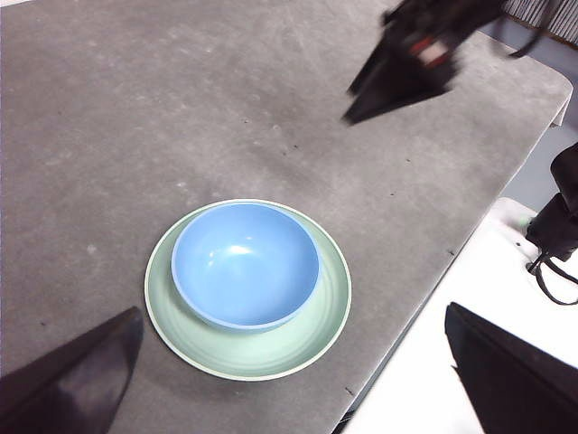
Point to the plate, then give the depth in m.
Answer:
(330,299), 0.420 m

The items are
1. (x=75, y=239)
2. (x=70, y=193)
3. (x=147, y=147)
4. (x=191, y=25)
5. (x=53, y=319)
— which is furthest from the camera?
(x=191, y=25)

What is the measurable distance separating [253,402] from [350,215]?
0.25 m

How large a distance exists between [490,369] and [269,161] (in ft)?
1.54

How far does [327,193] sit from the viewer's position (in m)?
0.53

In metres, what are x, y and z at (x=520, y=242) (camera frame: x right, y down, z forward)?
(0.288, 0.032, 0.529)

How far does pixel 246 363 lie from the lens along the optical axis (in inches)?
14.41

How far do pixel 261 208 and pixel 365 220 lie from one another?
14.3cm

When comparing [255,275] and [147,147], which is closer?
[255,275]

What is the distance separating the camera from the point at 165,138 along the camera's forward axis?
1.769 feet

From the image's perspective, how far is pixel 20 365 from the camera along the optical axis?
0.34m

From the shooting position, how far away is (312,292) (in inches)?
15.37

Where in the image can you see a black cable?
(561, 272)

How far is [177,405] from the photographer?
34.5 centimetres

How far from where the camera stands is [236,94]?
62.6cm

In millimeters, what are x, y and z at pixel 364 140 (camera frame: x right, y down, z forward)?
(102, -115, 611)

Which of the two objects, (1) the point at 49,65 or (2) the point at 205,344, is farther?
(1) the point at 49,65

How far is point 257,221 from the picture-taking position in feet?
1.46

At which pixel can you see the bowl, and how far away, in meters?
[245, 262], 0.438 meters

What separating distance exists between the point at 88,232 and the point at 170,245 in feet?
0.28
